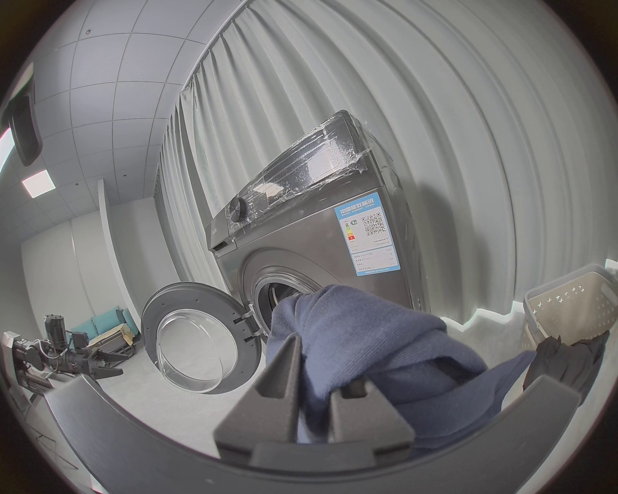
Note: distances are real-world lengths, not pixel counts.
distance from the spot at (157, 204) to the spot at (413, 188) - 481.7 centimeters
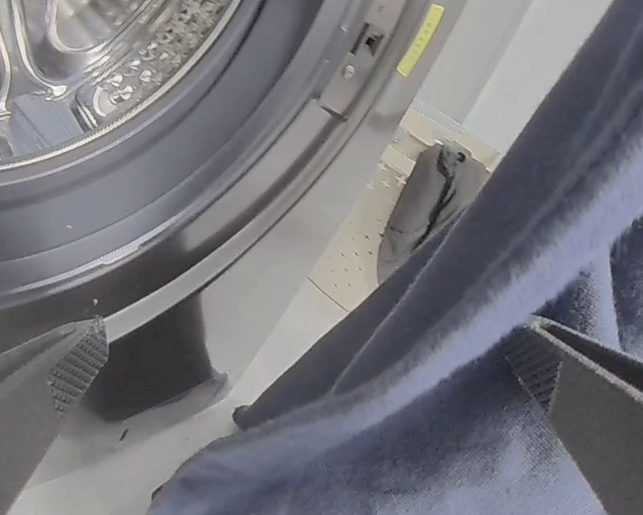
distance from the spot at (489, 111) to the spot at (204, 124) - 236.4 centimeters
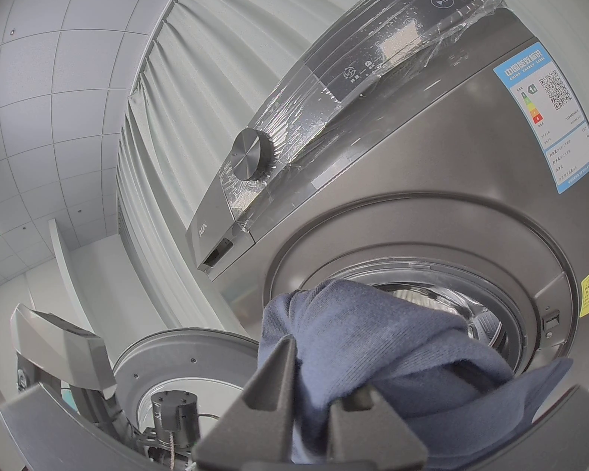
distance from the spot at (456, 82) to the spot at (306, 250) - 22.1 centimeters
